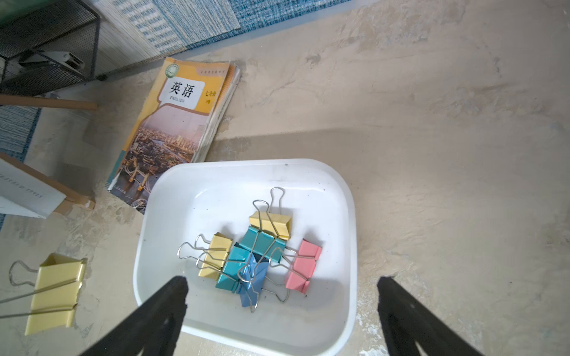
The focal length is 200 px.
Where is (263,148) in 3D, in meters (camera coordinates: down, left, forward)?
(-0.038, 0.027, 0.296)

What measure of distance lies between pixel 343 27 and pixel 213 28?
0.248 m

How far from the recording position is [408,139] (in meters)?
0.237

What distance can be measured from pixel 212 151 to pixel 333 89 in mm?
205

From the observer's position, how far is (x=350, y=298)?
16.3 centimetres

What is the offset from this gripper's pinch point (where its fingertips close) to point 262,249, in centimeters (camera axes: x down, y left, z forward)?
(3.1, 2.4, 14.5)

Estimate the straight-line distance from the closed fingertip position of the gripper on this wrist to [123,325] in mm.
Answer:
61

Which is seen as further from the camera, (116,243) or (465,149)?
(116,243)

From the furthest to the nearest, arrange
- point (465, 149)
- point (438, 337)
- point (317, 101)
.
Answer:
point (317, 101) → point (465, 149) → point (438, 337)

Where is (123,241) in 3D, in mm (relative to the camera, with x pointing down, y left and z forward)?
(104, 271, 341)

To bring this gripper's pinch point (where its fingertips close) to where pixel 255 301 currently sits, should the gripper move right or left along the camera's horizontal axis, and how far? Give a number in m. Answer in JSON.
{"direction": "left", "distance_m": 0.032}

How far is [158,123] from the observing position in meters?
0.360

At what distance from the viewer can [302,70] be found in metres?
0.306

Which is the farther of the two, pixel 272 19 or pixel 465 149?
pixel 272 19

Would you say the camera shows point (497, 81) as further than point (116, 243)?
No

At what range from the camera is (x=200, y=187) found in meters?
0.301

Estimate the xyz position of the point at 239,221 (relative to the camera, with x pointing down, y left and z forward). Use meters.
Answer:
(0.058, 0.060, 0.280)

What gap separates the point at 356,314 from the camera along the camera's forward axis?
0.698 ft

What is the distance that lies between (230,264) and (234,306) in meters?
0.053

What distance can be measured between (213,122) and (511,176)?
0.364 metres

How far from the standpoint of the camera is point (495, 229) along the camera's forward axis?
7.63 inches

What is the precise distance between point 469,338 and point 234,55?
459 millimetres

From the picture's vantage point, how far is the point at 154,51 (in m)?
0.438

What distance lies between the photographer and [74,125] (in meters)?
0.473

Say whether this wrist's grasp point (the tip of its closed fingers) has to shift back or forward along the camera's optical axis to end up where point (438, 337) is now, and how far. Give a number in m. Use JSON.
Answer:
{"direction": "back", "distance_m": 0.033}

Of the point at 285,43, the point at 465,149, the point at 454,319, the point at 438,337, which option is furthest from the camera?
the point at 285,43

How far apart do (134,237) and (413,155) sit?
1.404 ft
